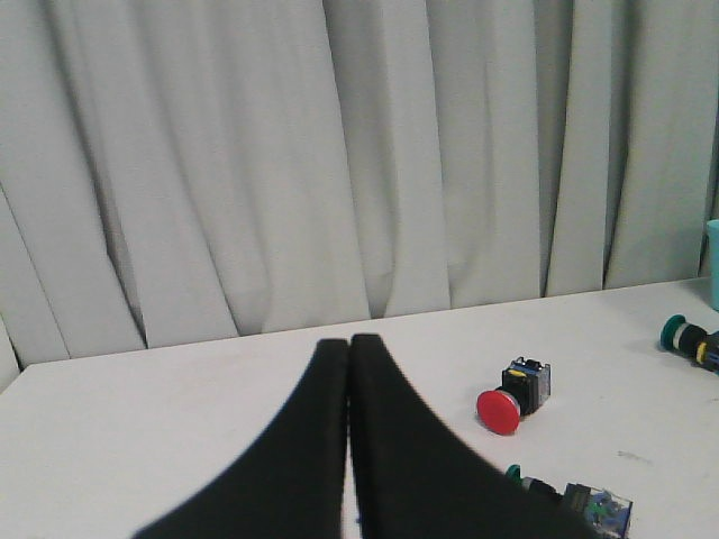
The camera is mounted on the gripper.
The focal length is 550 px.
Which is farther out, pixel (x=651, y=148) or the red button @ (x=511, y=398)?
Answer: pixel (x=651, y=148)
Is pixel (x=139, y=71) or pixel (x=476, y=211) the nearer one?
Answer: pixel (x=139, y=71)
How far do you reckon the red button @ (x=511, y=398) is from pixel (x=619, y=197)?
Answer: around 13.5 inches
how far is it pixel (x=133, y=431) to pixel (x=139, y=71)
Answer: around 13.9 inches
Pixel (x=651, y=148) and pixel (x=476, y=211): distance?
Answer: around 8.2 inches
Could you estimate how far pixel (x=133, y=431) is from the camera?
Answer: around 20.8 inches
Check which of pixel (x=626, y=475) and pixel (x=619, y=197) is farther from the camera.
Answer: pixel (x=619, y=197)
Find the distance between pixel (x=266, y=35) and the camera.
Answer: around 22.1 inches
